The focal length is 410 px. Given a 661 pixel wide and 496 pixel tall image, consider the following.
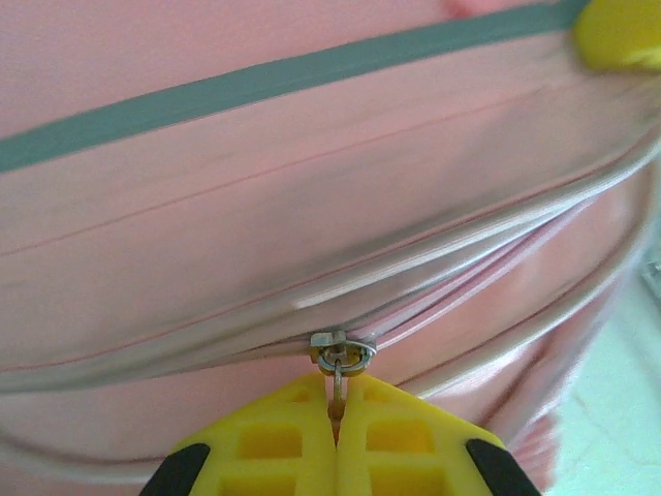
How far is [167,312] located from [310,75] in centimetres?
13.4

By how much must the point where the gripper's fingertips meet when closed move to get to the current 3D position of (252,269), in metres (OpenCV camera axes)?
(-0.038, -0.024, 0.094)

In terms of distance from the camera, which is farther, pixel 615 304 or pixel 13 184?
pixel 615 304

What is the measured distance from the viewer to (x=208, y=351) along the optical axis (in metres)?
0.180

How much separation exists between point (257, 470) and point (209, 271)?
0.435 feet

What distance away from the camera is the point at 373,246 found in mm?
197

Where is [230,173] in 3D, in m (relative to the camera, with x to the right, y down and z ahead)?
(-0.047, -0.034, 0.191)

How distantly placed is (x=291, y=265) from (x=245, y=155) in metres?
0.057

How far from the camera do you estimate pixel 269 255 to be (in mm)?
189

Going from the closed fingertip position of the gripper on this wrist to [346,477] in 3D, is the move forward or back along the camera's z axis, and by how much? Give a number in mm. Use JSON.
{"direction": "back", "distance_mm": 39}

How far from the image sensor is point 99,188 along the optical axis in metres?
0.182

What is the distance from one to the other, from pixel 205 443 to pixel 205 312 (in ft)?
0.388

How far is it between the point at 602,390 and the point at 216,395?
0.235 metres

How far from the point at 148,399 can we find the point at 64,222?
8.6cm

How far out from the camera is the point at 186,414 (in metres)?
0.180

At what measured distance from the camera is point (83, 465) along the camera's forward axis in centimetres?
16.9

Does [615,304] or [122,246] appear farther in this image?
[615,304]

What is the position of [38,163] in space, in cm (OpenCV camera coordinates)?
(-13.1, -3.7, 17.9)

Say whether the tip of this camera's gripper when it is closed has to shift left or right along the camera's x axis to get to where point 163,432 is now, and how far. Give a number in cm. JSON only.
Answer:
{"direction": "left", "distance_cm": 7.6}

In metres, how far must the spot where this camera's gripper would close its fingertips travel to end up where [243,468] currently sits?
0.036

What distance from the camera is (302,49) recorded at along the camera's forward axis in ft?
0.678

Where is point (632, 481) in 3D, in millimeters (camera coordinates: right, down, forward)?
(185, 145, 248)

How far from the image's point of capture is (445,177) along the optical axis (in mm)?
211

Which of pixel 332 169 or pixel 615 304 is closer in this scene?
pixel 332 169

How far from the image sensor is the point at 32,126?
0.595ft
